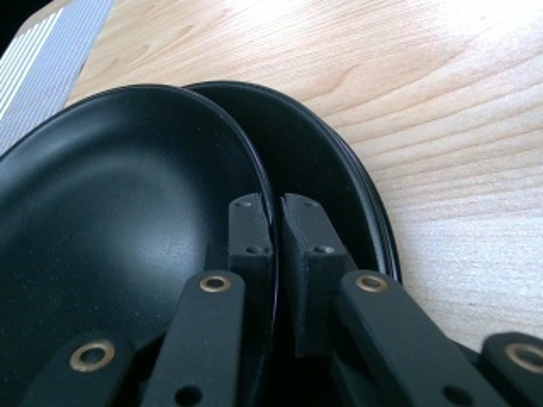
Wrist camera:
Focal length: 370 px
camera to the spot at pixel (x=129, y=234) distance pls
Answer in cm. 17.4 cm
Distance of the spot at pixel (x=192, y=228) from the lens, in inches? 6.2 in
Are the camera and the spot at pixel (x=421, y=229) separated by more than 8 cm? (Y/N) Y
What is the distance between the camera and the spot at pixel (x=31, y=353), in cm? 16.6 cm
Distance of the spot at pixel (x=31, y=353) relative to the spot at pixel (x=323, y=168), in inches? 6.4 in
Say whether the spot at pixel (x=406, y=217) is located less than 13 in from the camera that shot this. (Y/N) Y
